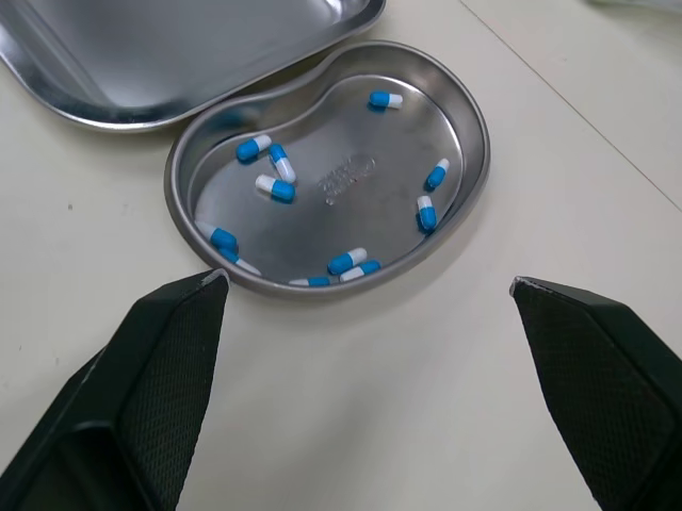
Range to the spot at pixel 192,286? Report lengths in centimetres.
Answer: 8.4
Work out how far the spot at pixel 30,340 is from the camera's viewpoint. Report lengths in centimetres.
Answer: 16.2
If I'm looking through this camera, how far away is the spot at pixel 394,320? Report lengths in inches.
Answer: 7.8
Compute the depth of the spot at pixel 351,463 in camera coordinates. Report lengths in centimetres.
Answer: 16.8
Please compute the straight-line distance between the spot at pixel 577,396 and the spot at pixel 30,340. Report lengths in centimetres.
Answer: 18.7
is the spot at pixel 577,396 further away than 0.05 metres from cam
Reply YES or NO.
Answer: YES
